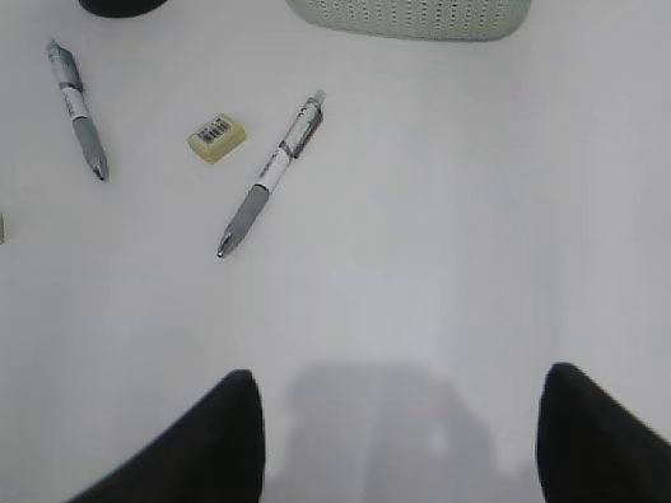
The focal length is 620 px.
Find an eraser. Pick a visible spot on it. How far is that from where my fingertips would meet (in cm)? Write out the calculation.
Where the fingertips would meet: pixel (403, 412), depth ≈ 12.1 cm
Eraser: pixel (218, 135), depth ≈ 41.5 cm
Forward = object depth - fingertip depth = 41.5 - 12.1 = 29.4 cm
Right of the fingertips ≈ -12.5 cm
Down from the fingertips ≈ -12.2 cm
Distance = sqrt(forward^2 + right^2 + down^2) = sqrt(29.4^2 + (-12.5)^2 + (-12.2)^2) = 34.2 cm
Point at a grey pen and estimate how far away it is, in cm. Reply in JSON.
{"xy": [270, 172], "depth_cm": 40.4}
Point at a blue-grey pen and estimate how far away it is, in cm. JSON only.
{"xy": [77, 107], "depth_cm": 42.8}
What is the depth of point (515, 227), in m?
0.39
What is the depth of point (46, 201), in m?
0.40
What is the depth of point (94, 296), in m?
0.37
